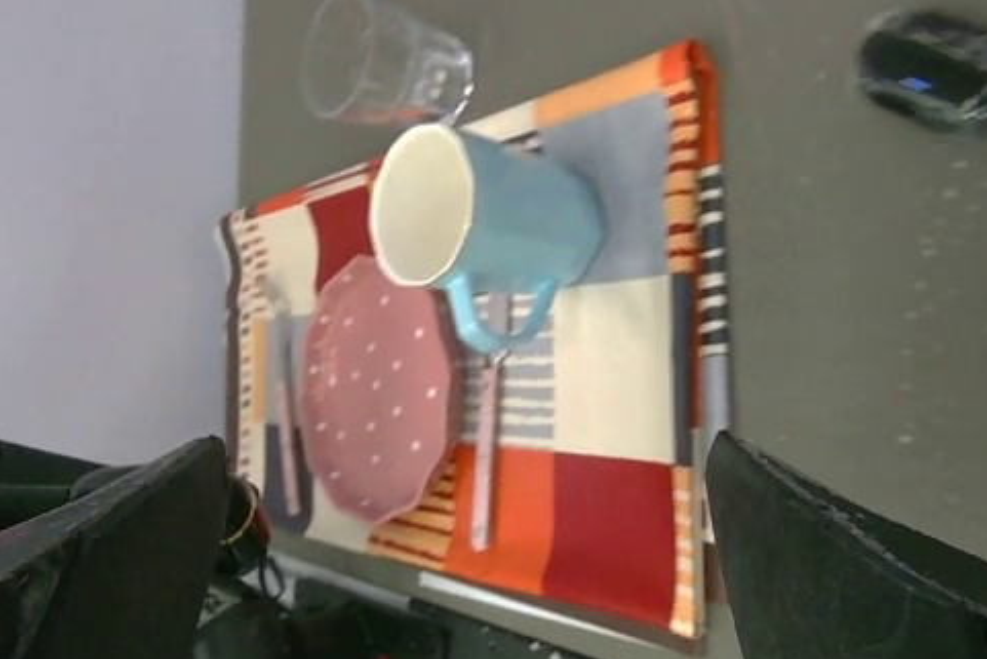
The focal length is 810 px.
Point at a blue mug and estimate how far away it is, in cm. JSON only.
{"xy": [477, 216], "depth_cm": 37.6}
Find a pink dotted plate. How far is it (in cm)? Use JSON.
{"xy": [380, 380], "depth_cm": 59.9}
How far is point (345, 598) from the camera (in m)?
0.626
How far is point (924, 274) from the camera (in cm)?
33.2
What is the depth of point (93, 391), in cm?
76.2
